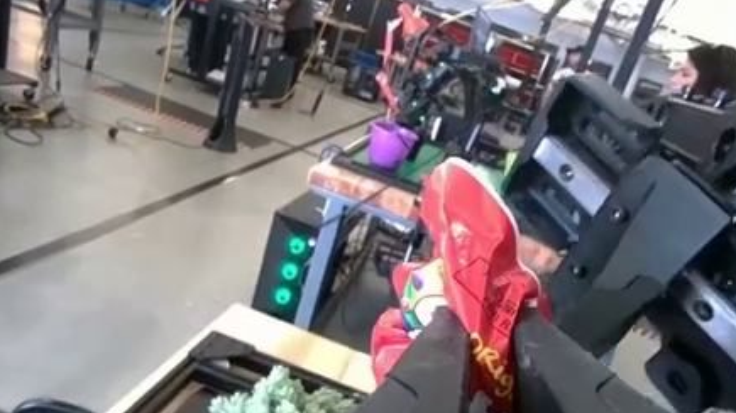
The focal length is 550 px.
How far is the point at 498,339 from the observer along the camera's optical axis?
0.097m

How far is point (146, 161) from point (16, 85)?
42.36 inches

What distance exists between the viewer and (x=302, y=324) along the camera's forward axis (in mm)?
1842

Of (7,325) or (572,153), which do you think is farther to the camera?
(7,325)

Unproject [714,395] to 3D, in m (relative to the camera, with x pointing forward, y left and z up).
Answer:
(0.149, -0.104, -0.056)

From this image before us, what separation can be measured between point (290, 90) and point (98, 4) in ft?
6.057

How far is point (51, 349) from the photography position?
1.959 metres

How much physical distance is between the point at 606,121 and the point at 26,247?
2801mm

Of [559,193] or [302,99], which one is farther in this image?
[302,99]

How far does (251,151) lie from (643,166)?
4.791m

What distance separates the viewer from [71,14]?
17.456 ft

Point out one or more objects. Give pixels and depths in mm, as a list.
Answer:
- red candy bag (471, 278): 104 mm

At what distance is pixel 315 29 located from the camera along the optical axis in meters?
5.860

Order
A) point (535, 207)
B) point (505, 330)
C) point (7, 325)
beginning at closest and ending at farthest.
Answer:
point (505, 330) → point (535, 207) → point (7, 325)

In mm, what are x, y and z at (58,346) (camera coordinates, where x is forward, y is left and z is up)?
(1988, 1060, -486)

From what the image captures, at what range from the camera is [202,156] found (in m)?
4.351

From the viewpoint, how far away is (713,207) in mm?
132

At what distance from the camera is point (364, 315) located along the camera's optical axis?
243.5cm
